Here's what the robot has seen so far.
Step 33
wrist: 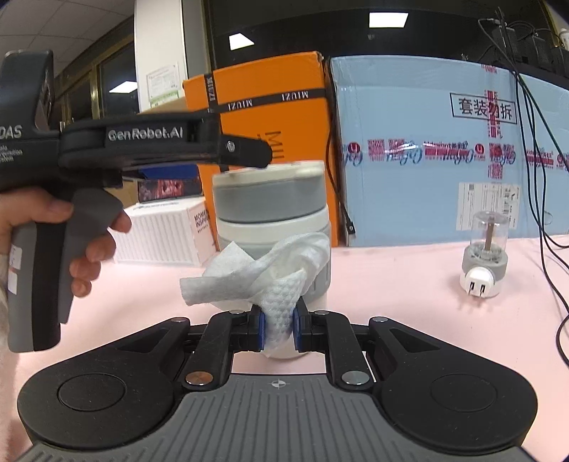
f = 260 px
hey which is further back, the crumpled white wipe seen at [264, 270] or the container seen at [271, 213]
The container
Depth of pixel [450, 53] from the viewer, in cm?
262.6cm
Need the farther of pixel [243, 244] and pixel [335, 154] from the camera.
Pixel [335, 154]
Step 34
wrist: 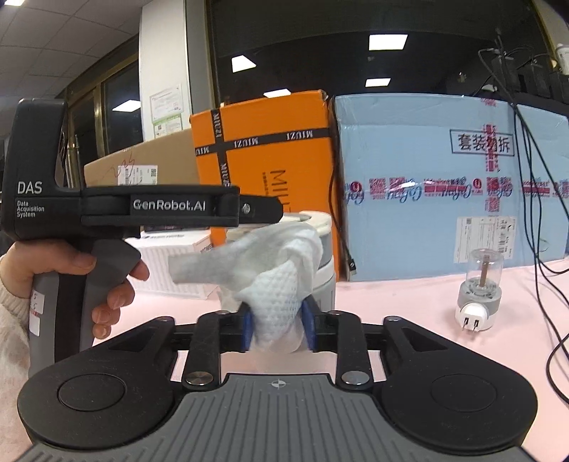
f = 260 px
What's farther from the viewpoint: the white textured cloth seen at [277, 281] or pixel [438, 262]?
Pixel [438, 262]
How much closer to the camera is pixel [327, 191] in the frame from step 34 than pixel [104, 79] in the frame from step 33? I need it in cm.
191.2cm
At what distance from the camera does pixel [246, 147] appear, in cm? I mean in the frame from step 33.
15.3cm
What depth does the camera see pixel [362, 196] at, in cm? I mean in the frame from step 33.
35.9cm
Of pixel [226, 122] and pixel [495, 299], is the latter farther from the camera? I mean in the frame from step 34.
No
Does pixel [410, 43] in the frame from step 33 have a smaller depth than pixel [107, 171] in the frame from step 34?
No
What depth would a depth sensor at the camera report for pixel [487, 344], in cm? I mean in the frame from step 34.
20.2cm
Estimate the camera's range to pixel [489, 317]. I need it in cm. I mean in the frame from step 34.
21.4cm
